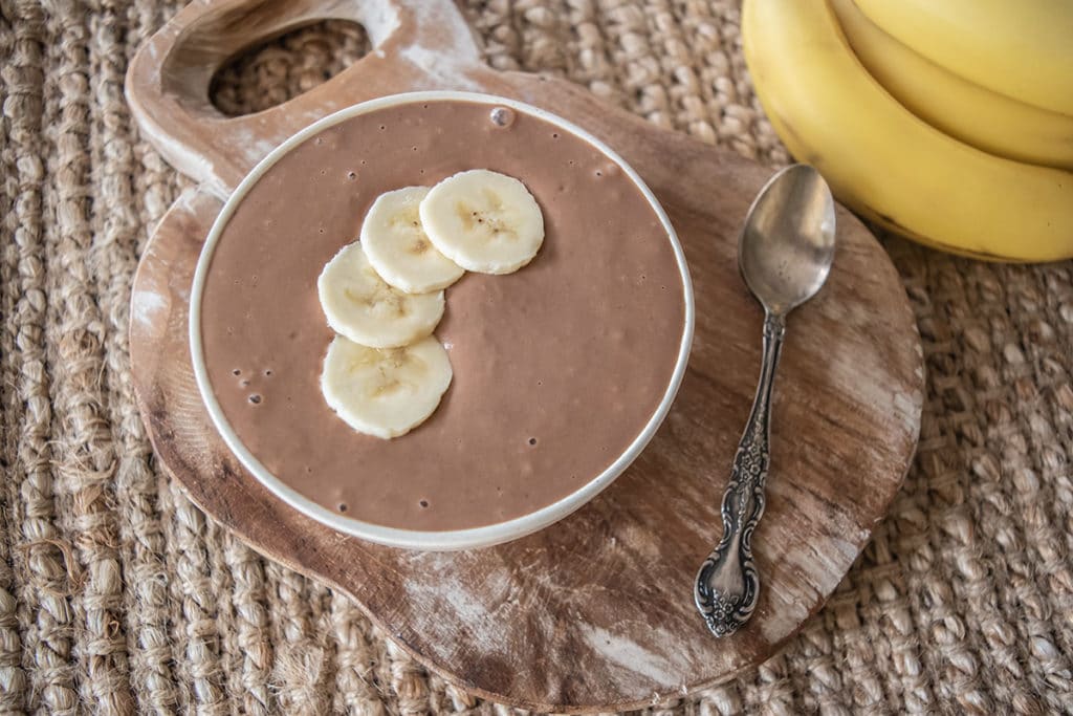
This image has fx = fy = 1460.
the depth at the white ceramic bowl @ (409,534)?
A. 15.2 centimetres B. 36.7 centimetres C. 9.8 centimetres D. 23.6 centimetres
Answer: B
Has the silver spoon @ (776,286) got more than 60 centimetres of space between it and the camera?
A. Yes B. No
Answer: B
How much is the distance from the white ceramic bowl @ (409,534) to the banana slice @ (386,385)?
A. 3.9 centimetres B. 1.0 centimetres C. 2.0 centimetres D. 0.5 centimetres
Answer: A
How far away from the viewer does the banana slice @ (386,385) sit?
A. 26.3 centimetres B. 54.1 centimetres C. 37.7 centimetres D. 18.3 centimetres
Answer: C
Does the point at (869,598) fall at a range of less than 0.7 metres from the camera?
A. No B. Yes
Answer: B
